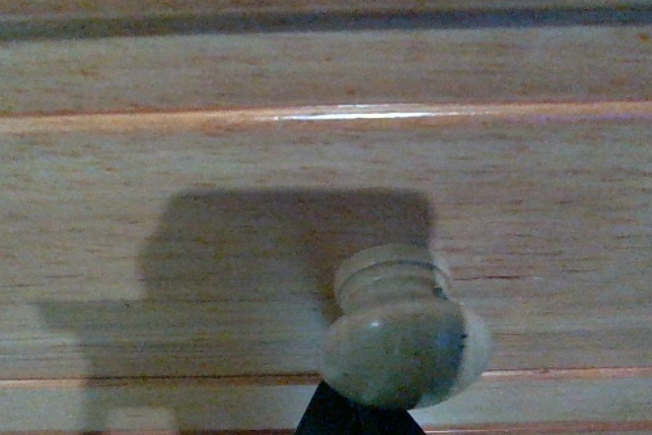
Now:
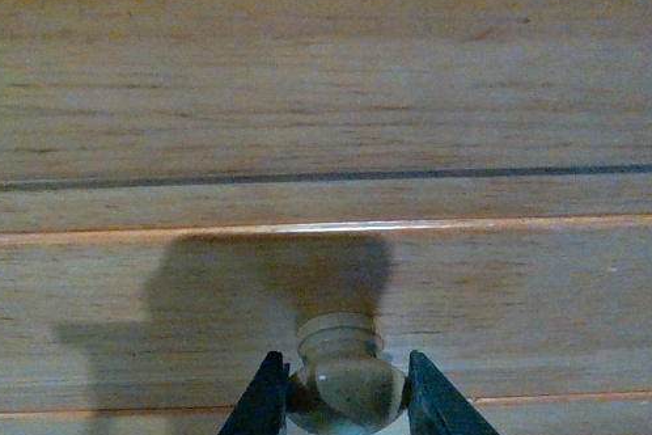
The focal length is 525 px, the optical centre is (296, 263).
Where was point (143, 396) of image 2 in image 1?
[141, 360]
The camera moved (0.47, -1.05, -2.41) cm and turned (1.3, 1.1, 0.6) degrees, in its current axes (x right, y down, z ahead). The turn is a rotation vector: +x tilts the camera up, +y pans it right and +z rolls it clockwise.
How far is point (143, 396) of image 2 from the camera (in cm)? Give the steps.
Same point in image 1: (141, 360)
Lens distortion: small
Without the rotation = (141, 360) rotated by (-1.3, -1.1, -0.6) degrees = (130, 375)
Shift in y = 375 − 396 = -21 px
Pixels from centre = 375 − 263 = 112 px
Depth = (focal length × move down − pixels from centre × move ahead) / shift = (525 × (-1.05) − 112 × (-2.41)) / (-21) = (-551.25 − (-269.92)) / (-21) = -281.33 / (-21) = 13.4 cm
